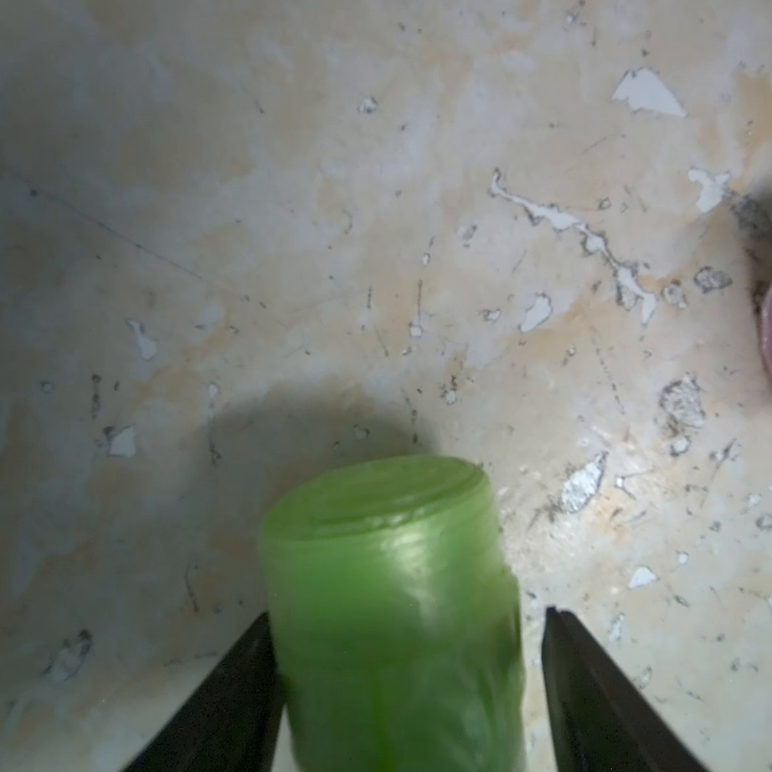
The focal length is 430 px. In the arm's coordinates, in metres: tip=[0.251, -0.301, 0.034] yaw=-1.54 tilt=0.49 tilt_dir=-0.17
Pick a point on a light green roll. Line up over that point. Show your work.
Light green roll: at (397, 603)
Spot straight below the gripper: (424, 633)
Gap right in the image ≈ -0.007 m
Gap up in the image ≈ 0.017 m
Image right, in the arm's axes = (cos(yaw), sin(yaw)) = (cos(-1.54), sin(-1.54)) = (0.031, -1.000)
Image up, in the arm's axes = (-sin(yaw), cos(yaw)) = (1.000, 0.031)
Move = gap right · image right + gap up · image up = -0.007 · (0.031, -1.000) + 0.017 · (1.000, 0.031) = (0.017, 0.008) m
Target = tip + move = (0.251, -0.301) + (0.017, 0.008) = (0.268, -0.293) m
Distance to move = √(0.017² + 0.008²) = 0.019 m
Lined up already (within 0.02 m)? 0.019 < 0.02, so yes
